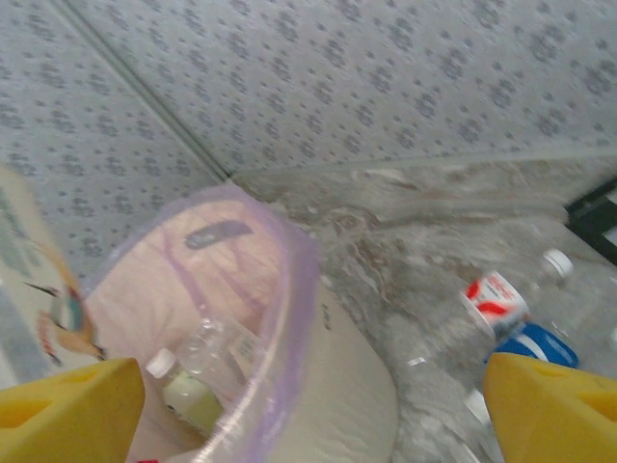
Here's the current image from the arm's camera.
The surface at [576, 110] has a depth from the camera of 531 mm.
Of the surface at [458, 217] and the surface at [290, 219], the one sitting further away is the surface at [290, 219].
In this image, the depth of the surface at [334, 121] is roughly 737 mm.
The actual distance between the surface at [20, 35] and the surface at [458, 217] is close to 842 mm.
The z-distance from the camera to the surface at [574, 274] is 454 mm.
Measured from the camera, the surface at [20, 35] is 688 mm away.
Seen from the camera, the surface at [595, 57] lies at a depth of 467 mm.
